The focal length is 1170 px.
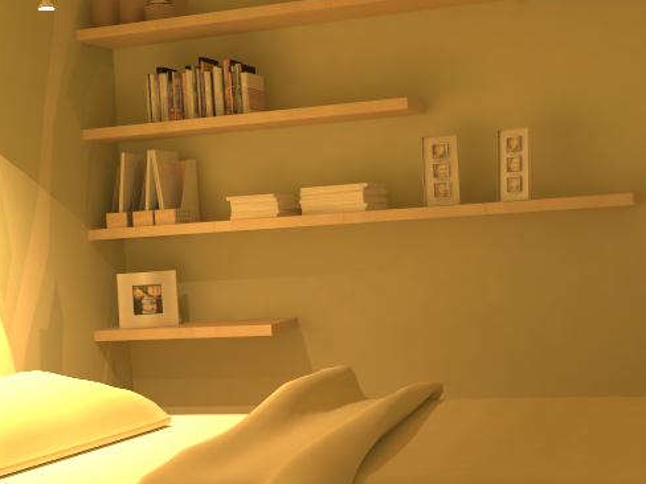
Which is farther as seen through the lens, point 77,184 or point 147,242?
point 147,242

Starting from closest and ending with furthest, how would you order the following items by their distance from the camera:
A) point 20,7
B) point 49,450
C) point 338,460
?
point 338,460 → point 49,450 → point 20,7

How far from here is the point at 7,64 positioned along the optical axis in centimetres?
415

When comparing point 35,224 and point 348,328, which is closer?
point 35,224

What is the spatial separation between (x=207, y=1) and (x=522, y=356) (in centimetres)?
190

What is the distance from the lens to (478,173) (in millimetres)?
4454

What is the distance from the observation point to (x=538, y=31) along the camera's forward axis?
4366mm

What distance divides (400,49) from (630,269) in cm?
120

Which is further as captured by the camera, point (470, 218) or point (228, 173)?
point (228, 173)

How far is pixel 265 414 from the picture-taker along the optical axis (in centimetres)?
297

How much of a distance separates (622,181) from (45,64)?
2.19 meters

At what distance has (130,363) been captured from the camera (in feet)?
16.2

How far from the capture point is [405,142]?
4.54m

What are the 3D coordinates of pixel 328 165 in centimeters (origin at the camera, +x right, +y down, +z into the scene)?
(2, -30, 464)

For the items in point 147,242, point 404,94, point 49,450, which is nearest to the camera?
point 49,450

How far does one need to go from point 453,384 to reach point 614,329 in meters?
0.64

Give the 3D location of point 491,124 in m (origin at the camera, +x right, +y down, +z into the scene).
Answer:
(0.64, -0.44, 4.43)

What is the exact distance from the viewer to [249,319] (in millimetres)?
4747

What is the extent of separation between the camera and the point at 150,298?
4667mm

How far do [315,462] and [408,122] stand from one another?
240 cm

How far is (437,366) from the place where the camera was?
4528 mm

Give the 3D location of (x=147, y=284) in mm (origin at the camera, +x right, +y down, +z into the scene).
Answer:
(-696, 170, 4652)

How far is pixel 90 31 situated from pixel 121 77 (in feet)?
1.11
